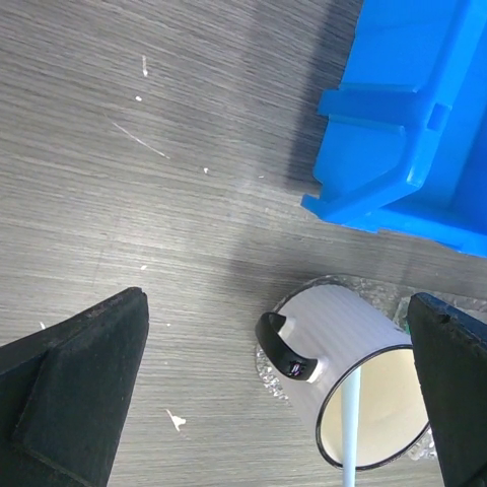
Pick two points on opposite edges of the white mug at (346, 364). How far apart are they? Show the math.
Real size ≈ 12.1 cm
Edges: (303, 291), (400, 454)
Size in the image = √((400 − 303)² + (454 − 291)²) = 190 px
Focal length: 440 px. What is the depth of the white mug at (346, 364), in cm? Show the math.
Distance from the camera = focal length × real size ÷ size in the image = 440 × 12.1 ÷ 190 = 28.0 cm
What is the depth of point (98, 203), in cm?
25.5
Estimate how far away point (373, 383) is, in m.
0.288
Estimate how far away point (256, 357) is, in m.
0.333
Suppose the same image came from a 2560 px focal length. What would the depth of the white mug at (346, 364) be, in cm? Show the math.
Distance from the camera = focal length × real size ÷ size in the image = 2560 × 12.1 ÷ 190 = 163.0 cm
